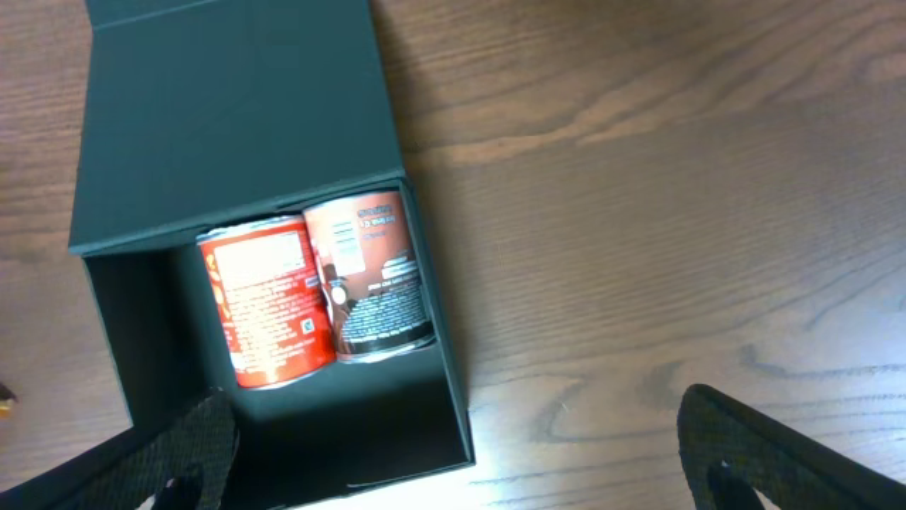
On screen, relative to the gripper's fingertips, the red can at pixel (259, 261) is higher.
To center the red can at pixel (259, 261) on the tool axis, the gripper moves 11.6 centimeters to the left and 4.9 centimeters down.
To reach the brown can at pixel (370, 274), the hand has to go left.
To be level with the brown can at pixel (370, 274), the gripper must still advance 17.6 centimeters.
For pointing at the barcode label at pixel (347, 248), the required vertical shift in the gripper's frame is down.
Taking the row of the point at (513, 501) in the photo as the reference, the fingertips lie above it.
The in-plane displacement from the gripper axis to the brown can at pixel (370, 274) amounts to 4.9 centimeters to the left and 5.6 centimeters down.
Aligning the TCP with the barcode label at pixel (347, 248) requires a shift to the left.
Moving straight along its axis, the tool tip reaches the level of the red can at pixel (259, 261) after 17.9 centimeters.
